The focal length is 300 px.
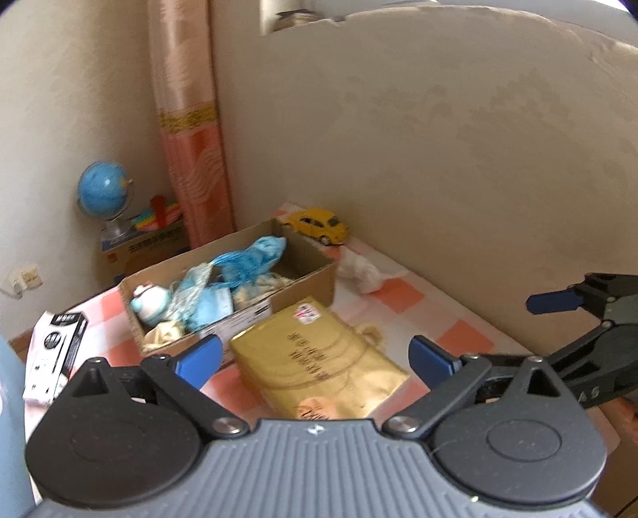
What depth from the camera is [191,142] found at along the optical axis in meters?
0.714

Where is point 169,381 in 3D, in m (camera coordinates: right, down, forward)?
(-0.043, 0.034, 0.076)

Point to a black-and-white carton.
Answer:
(56, 355)

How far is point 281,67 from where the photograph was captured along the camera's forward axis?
461 mm

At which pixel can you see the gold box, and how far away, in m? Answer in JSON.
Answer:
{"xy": [319, 371], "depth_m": 0.221}

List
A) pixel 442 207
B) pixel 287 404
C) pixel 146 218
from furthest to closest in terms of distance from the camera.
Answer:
pixel 146 218
pixel 442 207
pixel 287 404

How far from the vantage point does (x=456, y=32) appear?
0.214m

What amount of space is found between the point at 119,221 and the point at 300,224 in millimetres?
840

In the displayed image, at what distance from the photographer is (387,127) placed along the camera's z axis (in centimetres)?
35.4

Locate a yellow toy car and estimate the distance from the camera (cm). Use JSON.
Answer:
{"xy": [319, 227], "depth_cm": 46.8}

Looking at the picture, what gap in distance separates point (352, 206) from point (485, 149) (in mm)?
247

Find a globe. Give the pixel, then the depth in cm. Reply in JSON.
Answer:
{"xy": [105, 191], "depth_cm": 77.5}

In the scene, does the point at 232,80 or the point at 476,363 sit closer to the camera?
the point at 476,363

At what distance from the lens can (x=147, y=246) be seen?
3.026 ft

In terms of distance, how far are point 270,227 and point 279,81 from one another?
306 mm

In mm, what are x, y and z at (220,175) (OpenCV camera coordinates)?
(-286, -279, 838)

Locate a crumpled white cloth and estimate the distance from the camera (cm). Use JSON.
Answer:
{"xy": [361, 273], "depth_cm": 36.1}

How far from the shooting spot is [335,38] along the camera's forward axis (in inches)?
13.35

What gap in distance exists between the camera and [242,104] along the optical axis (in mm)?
624

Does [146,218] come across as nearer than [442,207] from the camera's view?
No

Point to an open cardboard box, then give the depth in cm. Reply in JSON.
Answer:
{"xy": [307, 285], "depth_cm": 31.0}

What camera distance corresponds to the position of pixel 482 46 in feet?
0.661

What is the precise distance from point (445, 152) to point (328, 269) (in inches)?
7.63
